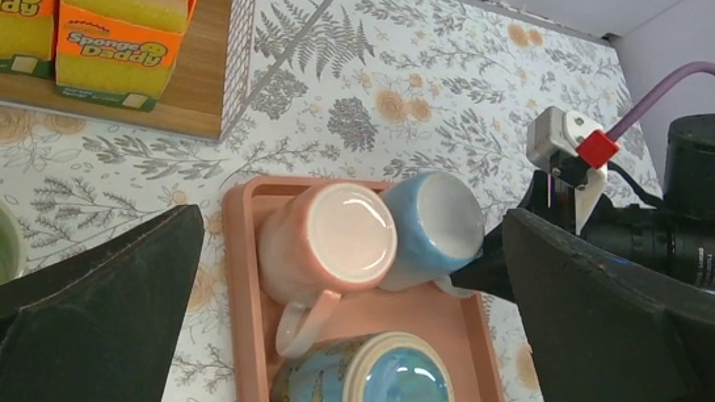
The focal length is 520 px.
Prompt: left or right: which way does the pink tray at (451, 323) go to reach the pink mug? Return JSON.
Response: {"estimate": "left"}

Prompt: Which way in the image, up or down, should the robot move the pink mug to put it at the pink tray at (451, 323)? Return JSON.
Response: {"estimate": "down"}

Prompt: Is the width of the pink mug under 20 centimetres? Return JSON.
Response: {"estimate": true}

